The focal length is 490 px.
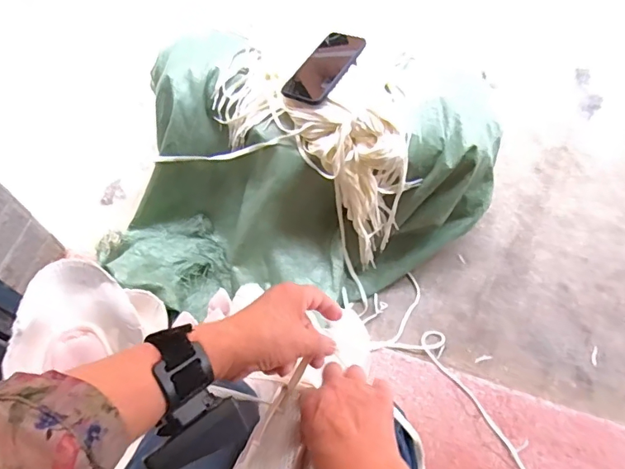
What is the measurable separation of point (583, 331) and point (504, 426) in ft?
0.860

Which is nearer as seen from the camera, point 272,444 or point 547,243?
point 272,444

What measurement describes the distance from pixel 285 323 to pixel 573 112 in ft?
4.018

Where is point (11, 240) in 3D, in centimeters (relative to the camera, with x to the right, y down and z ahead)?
(-55.4, 1.1, 89.7)

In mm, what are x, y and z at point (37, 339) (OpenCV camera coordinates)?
(-285, 109, 505)

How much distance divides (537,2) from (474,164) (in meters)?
1.106

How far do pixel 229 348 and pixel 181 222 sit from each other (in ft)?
2.376

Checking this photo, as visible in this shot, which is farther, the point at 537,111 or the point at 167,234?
the point at 537,111

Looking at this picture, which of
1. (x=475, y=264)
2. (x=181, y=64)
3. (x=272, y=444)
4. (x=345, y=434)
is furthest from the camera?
(x=475, y=264)

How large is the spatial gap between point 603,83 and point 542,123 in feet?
0.922

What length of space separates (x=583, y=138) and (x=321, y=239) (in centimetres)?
77.6

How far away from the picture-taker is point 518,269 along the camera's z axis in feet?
3.404

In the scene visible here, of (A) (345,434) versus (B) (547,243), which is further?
(B) (547,243)

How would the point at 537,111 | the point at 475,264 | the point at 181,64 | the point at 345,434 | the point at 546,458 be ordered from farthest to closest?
the point at 537,111
the point at 475,264
the point at 181,64
the point at 546,458
the point at 345,434

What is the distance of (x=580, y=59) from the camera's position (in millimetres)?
1432

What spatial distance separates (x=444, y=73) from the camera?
0.902 metres

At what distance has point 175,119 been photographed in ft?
3.011

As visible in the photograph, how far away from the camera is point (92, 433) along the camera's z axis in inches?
10.53

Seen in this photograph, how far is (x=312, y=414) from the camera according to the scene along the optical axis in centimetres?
38.3

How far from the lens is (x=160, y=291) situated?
874 mm

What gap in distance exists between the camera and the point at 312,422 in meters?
0.379

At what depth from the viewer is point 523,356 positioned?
933 mm

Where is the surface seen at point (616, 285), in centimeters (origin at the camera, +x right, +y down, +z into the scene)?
(63.0, 10.5, 100.9)
